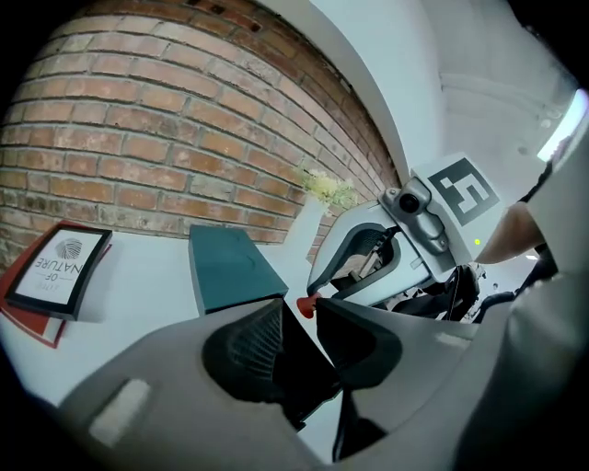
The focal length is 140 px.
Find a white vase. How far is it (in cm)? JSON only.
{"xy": [299, 239], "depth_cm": 44.0}
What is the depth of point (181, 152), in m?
0.244
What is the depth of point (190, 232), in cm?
27.5
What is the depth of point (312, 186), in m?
0.383
